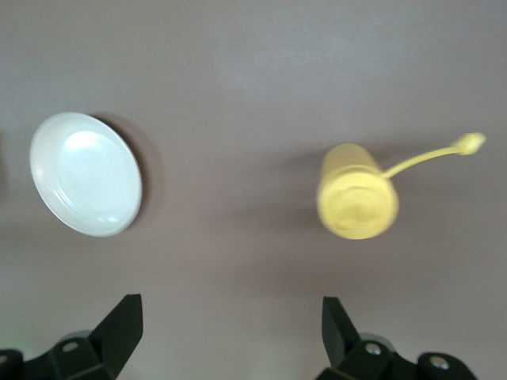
Lining my fingers up with the cream-white plate located at (83, 165) takes a sideways move of 268 millimeters to the left.
Ignoring sideways offset, the yellow bottle located at (356, 193) is ahead of the fingertips along the gripper's pointing direction by 92 millimeters.
Lining my fingers up with the yellow bottle located at (356, 193) takes a sideways move of 95 millimeters to the right.
The fingertips would draw even with the cream-white plate located at (83, 165) after a forward move of 347 millimeters.
